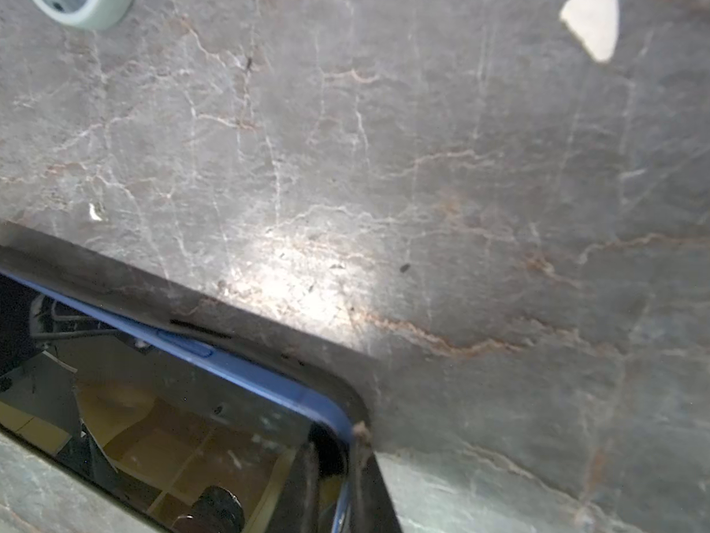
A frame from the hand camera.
To get my fingers lined up with the black phone case at (112, 295), which way and how far do I move sideways?
left: 6.9 cm
From the tips of the fingers, how far forward along the approach axis is the black phone case at (112, 295)?
4.3 cm
Up or down, going by the wrist camera, to point the end effector at the black phone case at (112, 295)?
up
